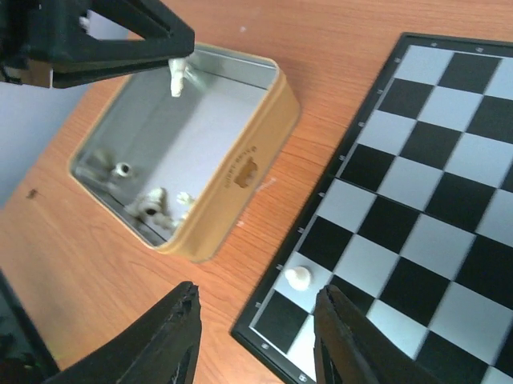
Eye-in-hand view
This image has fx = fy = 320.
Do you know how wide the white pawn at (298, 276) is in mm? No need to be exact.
17 millimeters

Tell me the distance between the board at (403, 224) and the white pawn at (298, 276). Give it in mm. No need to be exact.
78 millimeters

